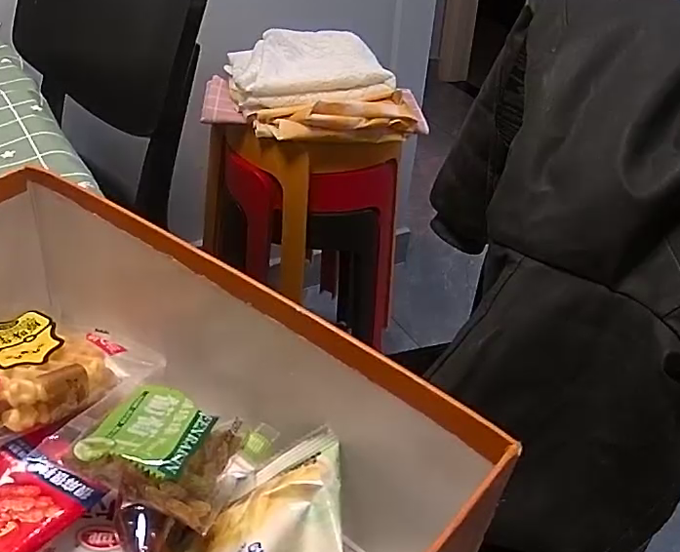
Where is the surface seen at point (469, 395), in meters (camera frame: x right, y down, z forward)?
(0.115, 0.102, 0.635)

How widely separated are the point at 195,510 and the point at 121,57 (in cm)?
59.9

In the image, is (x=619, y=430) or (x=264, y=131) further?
(x=264, y=131)

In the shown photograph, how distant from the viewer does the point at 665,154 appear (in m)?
0.552

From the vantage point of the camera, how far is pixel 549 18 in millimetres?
688

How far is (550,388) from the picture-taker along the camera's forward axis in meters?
0.612

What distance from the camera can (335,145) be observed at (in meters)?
1.079

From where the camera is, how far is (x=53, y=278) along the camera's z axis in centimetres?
39.3

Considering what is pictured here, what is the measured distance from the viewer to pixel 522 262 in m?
0.616

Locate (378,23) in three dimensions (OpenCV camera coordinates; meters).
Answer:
(0.087, -0.517, 1.439)

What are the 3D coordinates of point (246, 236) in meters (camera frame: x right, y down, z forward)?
(-0.149, -0.065, 1.180)

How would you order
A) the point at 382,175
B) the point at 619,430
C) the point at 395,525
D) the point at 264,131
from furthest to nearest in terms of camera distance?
the point at 382,175
the point at 264,131
the point at 619,430
the point at 395,525

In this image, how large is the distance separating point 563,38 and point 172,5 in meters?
0.374

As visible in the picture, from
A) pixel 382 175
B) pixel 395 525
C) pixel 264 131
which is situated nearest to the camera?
pixel 395 525

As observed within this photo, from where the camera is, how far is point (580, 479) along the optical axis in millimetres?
623

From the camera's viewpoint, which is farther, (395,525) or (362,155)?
(362,155)

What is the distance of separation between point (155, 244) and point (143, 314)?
0.153 ft

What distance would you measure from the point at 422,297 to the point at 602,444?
3.630ft

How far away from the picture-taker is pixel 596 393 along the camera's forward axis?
0.594 meters

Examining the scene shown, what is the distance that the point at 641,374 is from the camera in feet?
1.859

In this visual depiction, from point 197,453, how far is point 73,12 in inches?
27.87

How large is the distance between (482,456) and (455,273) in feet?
5.158

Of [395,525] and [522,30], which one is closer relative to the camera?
[395,525]
